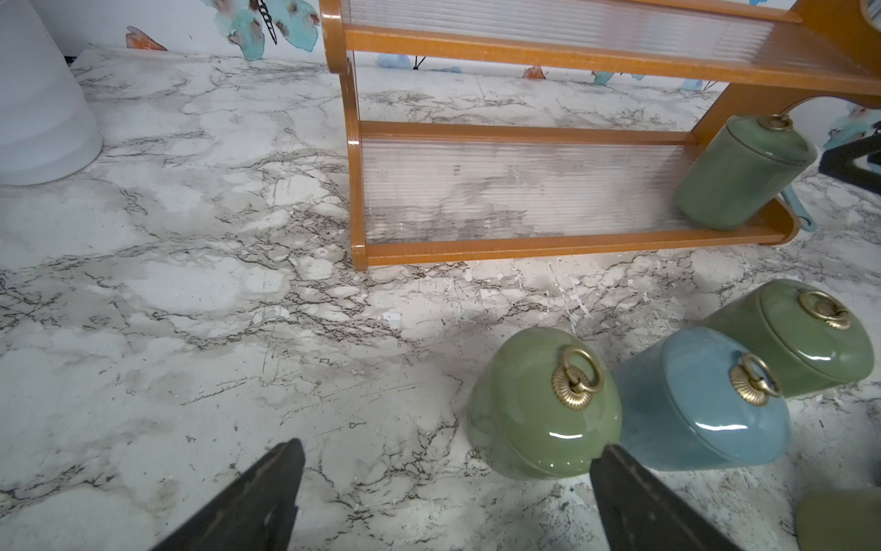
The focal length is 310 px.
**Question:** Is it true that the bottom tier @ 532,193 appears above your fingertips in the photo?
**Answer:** yes

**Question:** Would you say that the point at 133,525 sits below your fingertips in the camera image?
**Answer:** yes

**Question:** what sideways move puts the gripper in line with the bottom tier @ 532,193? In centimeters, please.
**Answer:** right by 10.3

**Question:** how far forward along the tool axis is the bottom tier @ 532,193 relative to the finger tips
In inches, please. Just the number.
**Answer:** 12.0

